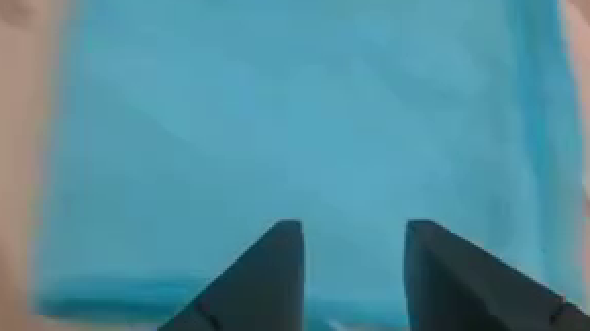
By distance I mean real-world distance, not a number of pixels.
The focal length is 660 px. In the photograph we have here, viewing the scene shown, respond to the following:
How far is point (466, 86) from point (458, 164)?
27 millimetres

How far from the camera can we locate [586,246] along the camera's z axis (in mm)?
211

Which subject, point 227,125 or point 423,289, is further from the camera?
point 227,125

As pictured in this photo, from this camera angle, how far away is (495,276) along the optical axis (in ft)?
0.273

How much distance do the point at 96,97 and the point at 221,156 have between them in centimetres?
4.1

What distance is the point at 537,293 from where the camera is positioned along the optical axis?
0.079 metres

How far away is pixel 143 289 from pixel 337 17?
10.4cm

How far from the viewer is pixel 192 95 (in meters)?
0.197

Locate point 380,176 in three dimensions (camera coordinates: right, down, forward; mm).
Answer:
(25, 3, 193)

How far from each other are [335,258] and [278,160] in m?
0.032

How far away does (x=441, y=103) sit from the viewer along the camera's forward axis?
205mm

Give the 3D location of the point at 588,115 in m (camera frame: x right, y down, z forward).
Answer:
(0.102, -0.017, 0.228)

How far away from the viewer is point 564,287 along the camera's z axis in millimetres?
201

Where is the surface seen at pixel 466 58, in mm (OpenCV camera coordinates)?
(56, -35, 214)

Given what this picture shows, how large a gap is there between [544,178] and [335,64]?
7.4cm

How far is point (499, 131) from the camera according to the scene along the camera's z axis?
0.669 feet

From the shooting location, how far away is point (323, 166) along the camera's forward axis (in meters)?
0.192

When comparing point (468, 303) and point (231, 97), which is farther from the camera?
point (231, 97)

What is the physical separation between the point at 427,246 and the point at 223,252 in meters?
0.099

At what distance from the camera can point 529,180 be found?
0.668 feet
